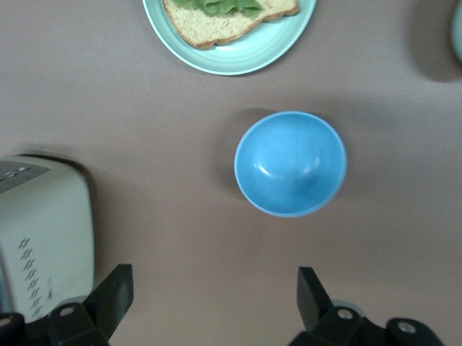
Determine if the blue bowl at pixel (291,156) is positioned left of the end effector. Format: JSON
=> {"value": false}
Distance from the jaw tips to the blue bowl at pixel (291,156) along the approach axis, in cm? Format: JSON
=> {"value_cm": 23.0}
